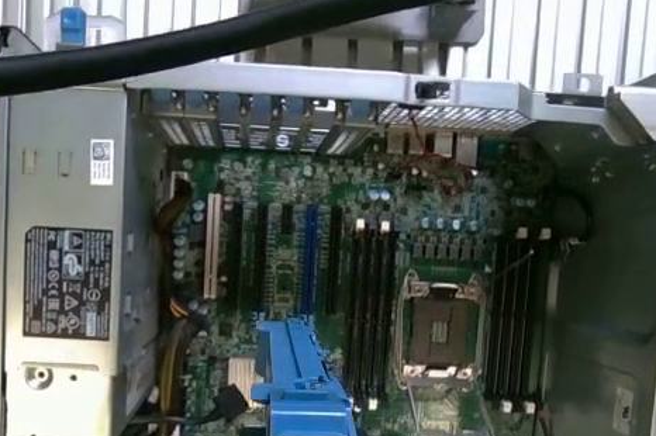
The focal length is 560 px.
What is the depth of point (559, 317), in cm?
46.2
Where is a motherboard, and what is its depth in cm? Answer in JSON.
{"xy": [410, 255], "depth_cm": 47.3}
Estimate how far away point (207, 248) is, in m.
0.455
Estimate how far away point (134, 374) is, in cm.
38.0
